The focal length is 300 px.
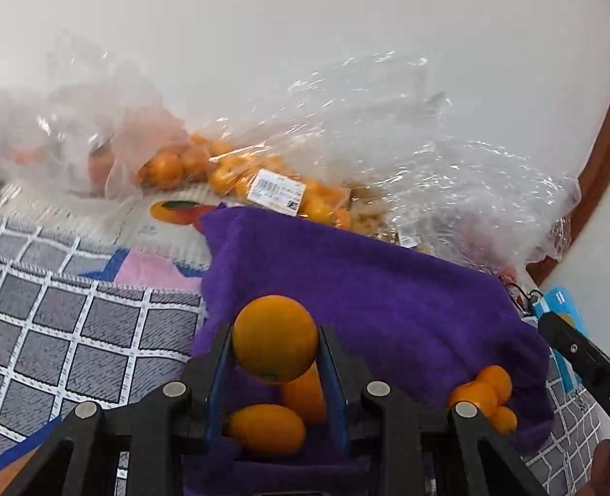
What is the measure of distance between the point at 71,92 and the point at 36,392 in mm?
199

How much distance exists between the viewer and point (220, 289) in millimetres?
182

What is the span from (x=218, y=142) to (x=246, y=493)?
0.325 meters

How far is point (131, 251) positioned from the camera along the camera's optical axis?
213 mm

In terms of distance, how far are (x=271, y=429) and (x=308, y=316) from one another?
0.069 m

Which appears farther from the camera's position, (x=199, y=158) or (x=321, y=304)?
(x=199, y=158)

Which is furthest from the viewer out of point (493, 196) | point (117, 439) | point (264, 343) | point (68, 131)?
point (493, 196)

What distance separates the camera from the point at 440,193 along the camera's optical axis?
31.7cm

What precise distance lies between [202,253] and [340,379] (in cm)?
19.1

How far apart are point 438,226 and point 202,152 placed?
0.284 meters

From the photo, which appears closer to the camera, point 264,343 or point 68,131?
point 264,343

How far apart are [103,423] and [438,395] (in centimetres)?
24.1

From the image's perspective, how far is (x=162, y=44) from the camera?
0.896 feet

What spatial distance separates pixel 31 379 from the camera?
110 millimetres

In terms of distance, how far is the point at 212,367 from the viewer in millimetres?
84

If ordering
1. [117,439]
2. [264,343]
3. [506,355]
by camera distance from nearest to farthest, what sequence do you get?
[117,439] < [264,343] < [506,355]

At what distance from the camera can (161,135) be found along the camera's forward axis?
24.1 centimetres

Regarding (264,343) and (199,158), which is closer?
(264,343)

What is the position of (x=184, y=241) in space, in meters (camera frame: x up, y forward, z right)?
(0.006, 0.245, -0.104)

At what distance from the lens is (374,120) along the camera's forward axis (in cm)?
31.7

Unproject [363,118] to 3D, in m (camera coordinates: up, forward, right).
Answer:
(0.145, 0.311, 0.068)

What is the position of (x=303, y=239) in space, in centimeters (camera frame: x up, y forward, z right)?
(0.7, 26.2, -0.1)

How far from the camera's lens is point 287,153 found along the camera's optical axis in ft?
1.018
